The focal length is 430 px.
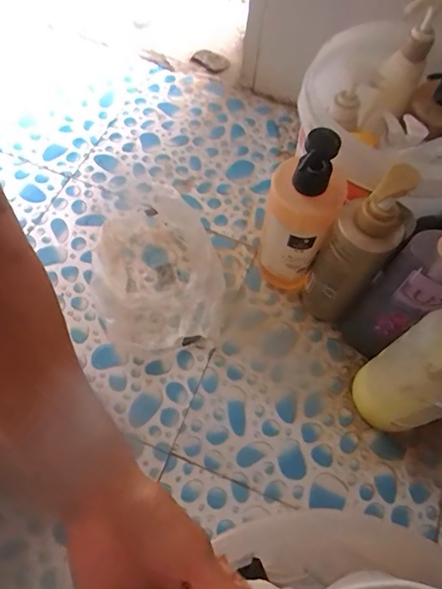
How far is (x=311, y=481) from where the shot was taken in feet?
1.58

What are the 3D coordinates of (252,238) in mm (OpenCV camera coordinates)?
(45, -83, 627)

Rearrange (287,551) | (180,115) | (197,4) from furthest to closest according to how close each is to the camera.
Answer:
(197,4)
(180,115)
(287,551)

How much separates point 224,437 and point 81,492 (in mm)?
262

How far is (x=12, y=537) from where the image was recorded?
43.8cm

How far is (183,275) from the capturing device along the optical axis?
1.919 ft

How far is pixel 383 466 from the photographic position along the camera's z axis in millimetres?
496

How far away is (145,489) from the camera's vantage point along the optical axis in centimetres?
25.2

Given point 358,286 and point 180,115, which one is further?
point 180,115

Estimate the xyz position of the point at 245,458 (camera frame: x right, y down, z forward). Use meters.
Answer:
(0.028, 0.186, 0.487)

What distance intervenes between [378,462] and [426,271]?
0.793 ft

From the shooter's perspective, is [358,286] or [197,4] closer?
[358,286]

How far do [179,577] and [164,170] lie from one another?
56.4 cm

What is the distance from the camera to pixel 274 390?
1.710 ft

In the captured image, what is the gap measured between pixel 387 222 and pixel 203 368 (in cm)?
27.5

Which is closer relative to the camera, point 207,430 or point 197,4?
point 207,430

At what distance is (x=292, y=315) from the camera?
581 mm

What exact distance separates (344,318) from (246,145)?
1.132 ft

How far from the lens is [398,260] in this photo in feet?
1.36

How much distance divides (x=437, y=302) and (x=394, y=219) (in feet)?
0.29

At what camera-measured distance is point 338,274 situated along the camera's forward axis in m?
0.47

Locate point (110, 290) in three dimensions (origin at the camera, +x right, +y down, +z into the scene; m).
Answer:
(-0.136, -0.005, 0.526)

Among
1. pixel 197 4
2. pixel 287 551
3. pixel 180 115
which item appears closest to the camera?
pixel 287 551
